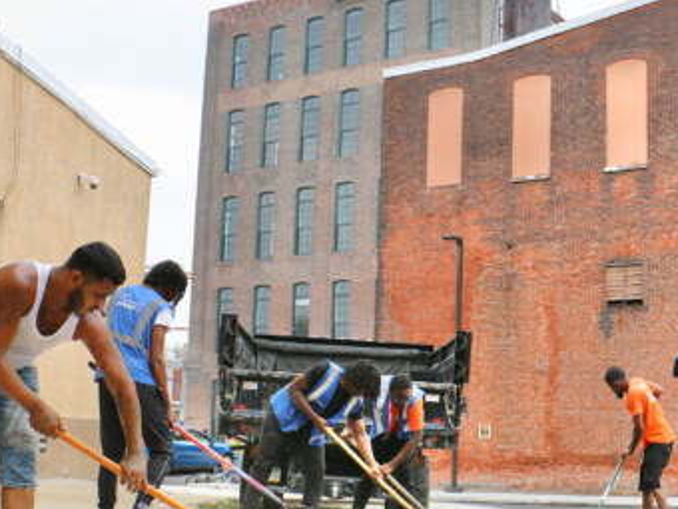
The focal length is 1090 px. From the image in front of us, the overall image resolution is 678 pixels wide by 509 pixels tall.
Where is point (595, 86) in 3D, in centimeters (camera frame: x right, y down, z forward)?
(604, -396, 2539)

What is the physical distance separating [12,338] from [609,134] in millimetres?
21994

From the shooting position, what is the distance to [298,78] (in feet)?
156

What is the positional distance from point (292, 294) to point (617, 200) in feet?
74.4

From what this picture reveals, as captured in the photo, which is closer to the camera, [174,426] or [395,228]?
[174,426]

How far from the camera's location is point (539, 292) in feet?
82.7

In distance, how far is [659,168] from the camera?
78.4 feet

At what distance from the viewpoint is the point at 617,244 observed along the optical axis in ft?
79.4

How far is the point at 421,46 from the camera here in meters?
44.4

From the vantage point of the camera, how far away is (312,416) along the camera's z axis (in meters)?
8.11

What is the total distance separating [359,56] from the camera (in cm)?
4606

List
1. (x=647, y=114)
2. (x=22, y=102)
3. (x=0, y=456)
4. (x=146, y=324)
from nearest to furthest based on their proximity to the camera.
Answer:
1. (x=0, y=456)
2. (x=146, y=324)
3. (x=22, y=102)
4. (x=647, y=114)

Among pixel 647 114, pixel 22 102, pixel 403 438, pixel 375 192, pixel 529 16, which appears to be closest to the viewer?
pixel 403 438

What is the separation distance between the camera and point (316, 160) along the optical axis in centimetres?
4622

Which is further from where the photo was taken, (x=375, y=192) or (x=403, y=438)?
(x=375, y=192)

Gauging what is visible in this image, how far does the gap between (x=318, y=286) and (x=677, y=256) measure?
74.8ft

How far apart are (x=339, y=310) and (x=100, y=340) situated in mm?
39287

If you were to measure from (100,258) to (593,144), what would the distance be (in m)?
22.0

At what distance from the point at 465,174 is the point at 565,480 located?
26.3 ft

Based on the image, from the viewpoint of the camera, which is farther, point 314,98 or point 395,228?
point 314,98

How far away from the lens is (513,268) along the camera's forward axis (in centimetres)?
2579

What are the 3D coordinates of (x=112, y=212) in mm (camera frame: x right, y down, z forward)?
(-3899, -719, 19393)

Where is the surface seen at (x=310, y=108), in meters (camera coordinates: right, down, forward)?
(-1.19, -6.20, 46.98)
